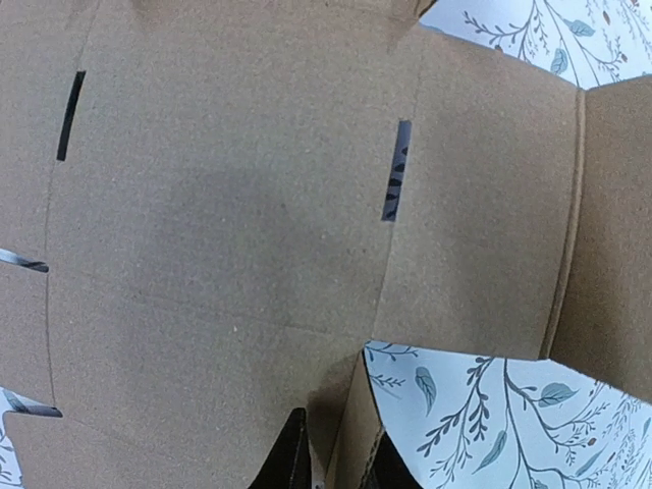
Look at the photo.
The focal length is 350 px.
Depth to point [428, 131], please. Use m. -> Roughly 0.100 m
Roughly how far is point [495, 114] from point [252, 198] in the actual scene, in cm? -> Roughly 8.2 cm
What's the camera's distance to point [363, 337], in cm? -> Roughly 10.5 cm
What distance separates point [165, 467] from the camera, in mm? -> Roughly 105 mm
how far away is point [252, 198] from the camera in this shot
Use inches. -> Roughly 3.9 in
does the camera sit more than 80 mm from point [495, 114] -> Yes
